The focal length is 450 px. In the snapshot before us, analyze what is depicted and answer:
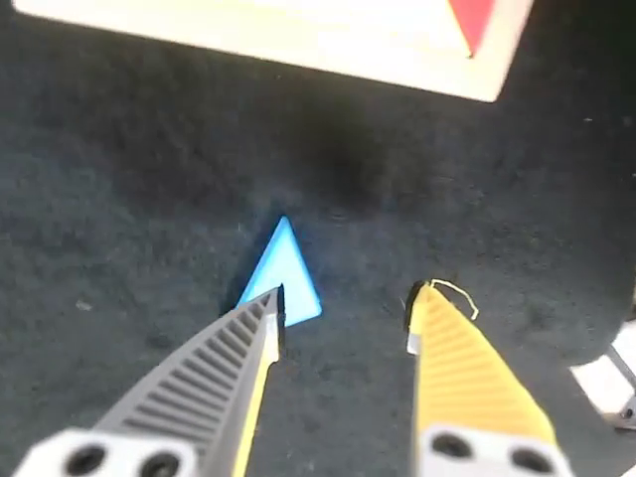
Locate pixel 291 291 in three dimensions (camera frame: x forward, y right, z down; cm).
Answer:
(15.1, -0.5, 2.0)

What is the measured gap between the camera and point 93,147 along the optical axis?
124 millimetres

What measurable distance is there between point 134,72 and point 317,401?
0.131 metres

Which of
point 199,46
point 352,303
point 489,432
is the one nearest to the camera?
point 489,432

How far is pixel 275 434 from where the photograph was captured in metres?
0.179

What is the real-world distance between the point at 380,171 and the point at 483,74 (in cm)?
3.9

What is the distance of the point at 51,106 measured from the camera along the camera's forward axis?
11.9cm

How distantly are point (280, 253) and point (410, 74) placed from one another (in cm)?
6.6

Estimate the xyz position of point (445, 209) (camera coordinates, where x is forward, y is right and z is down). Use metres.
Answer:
(0.146, 0.045, -0.008)

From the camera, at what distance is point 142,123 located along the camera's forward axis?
0.405 ft

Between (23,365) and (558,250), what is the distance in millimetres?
186

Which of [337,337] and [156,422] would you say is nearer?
[156,422]

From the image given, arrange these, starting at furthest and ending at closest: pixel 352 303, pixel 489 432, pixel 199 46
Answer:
pixel 352 303 → pixel 199 46 → pixel 489 432

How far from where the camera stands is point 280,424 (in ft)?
0.581

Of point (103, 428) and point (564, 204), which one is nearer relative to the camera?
point (103, 428)

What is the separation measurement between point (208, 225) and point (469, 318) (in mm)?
101

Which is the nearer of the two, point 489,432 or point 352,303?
point 489,432

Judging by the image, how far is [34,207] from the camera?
0.129 meters

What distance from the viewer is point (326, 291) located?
154mm

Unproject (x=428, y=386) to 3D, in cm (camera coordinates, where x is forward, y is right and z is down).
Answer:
(9.1, 2.4, 3.1)

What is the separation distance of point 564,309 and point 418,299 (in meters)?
0.080

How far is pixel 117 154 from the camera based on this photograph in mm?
126

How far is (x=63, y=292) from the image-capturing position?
0.464ft
